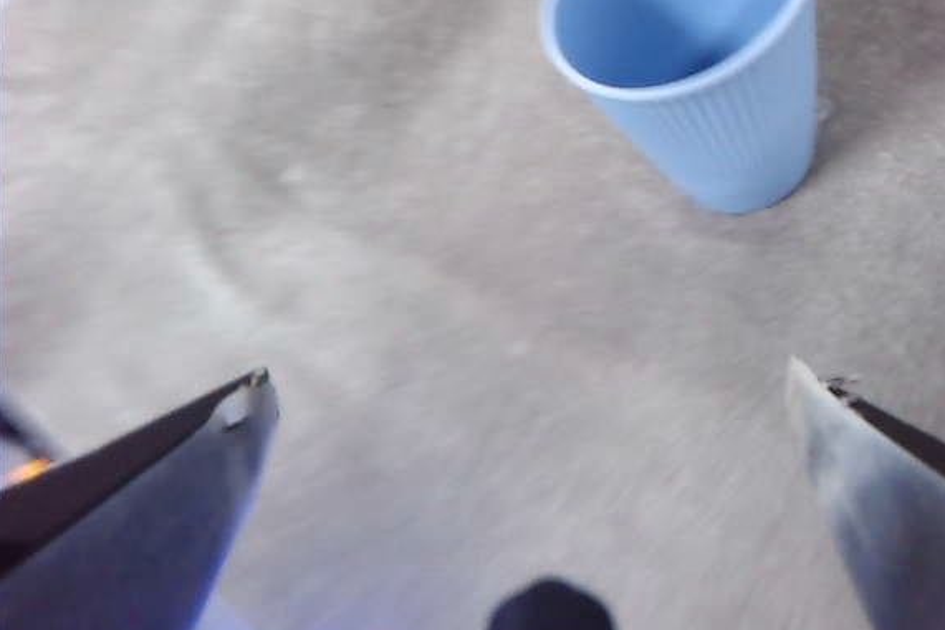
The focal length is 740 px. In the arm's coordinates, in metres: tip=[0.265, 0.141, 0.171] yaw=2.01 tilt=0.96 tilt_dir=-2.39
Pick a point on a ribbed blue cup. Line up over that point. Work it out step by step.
Ribbed blue cup: at (679, 7)
Spot straight below the gripper: (728, 555)
Error right in the picture: about 0.016 m, after correcting for the viewing angle (in raw pixels, the point is left of the landing spot)
Error up in the picture: about 0.182 m
Picture right, in the arm's axes = (cos(yaw), sin(yaw)) = (cos(2.01), sin(2.01)) = (-0.425, 0.905)
Picture up, in the arm's axes = (-sin(yaw), cos(yaw)) = (-0.905, -0.425)
Move = error right * picture right + error up * picture up = 0.016 * (-0.425, 0.905) + 0.182 * (-0.905, -0.425) = (-0.172, -0.063) m
New position = tip + move = (0.265, 0.141) + (-0.172, -0.063) = (0.093, 0.078) m
Length of the move = sqrt((-0.172)^2 + (-0.063)^2) = 0.183 m
Lined up before the move (within 0.02 m)? 0.183 >= 0.02, so no
